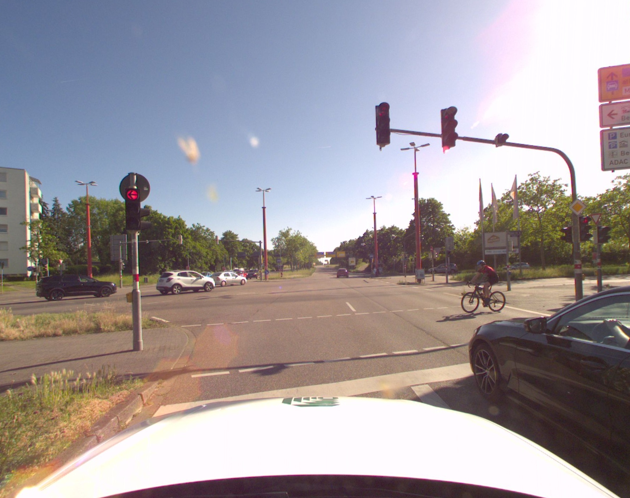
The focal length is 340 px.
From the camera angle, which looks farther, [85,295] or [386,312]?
[85,295]

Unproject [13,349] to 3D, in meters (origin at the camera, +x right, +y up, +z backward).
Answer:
(-6.35, -2.09, -6.97)

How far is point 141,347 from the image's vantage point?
666 centimetres

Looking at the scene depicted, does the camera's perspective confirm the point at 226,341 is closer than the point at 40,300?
Yes

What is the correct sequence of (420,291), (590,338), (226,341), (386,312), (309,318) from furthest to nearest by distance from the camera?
(420,291), (386,312), (309,318), (226,341), (590,338)

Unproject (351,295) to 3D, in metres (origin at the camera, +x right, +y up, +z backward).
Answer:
(1.93, -2.54, -18.50)

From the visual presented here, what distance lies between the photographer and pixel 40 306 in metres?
17.4

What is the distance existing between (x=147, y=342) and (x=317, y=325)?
14.0 ft

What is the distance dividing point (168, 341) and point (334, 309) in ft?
21.3

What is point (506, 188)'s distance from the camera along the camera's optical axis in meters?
39.4

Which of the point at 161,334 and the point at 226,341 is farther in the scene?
the point at 161,334

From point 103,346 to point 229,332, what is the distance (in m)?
2.75

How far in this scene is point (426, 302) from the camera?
1491 cm

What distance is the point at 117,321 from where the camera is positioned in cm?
951

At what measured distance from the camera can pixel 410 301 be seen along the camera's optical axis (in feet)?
49.8

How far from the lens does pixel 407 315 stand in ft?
36.5

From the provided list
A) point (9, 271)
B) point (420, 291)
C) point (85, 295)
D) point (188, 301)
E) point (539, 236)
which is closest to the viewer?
point (188, 301)

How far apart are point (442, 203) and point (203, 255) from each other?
169 feet

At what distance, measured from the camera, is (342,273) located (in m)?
53.0

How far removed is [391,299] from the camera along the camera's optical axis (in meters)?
16.5

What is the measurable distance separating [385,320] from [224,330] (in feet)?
15.1

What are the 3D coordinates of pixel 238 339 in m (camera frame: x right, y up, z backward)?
(-1.73, -2.03, -7.63)

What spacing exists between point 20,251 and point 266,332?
6660 cm
